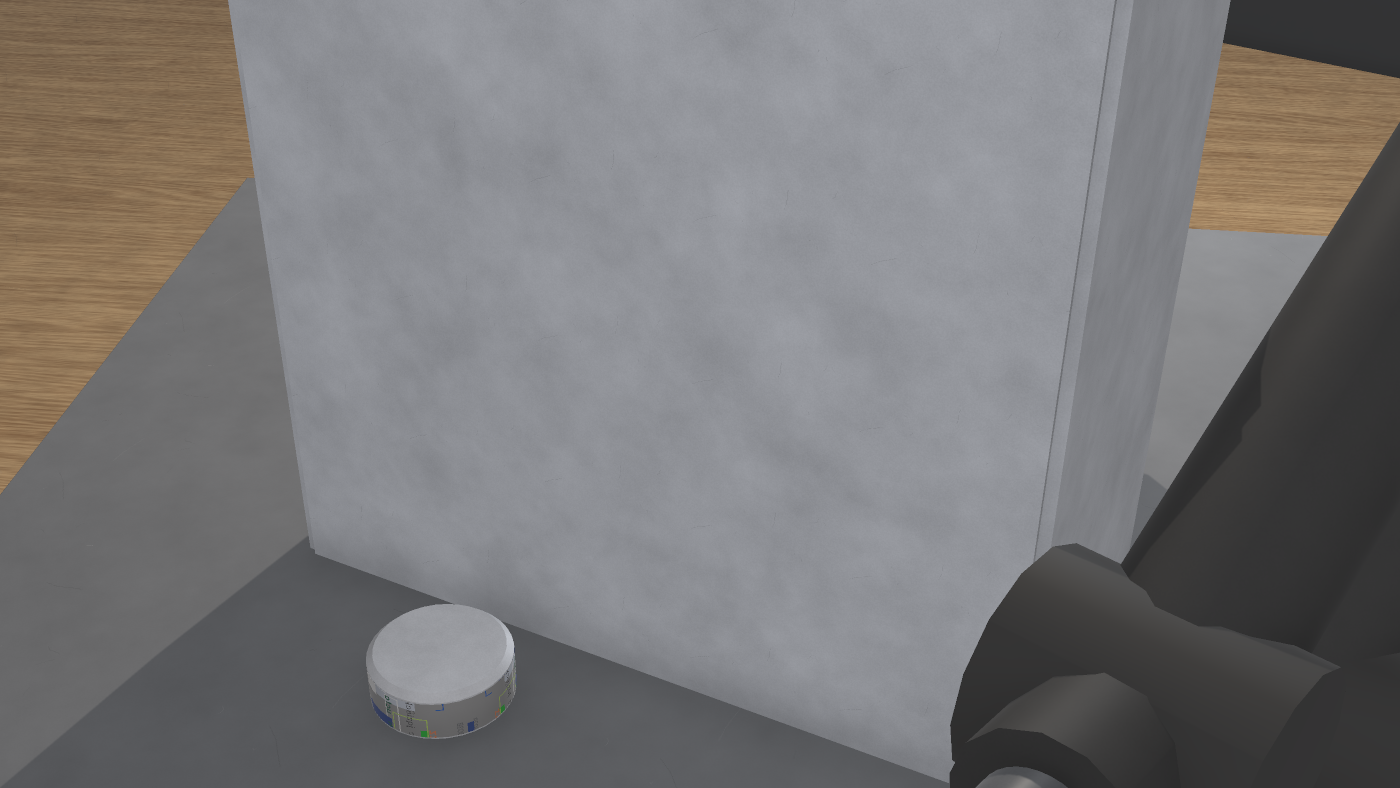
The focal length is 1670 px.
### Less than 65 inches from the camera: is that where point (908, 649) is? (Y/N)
Y

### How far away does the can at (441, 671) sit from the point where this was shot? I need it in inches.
37.3 inches

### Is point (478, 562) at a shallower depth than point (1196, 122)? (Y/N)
N

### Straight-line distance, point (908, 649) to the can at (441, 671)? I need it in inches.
10.4 inches

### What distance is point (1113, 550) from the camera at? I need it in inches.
40.0 inches

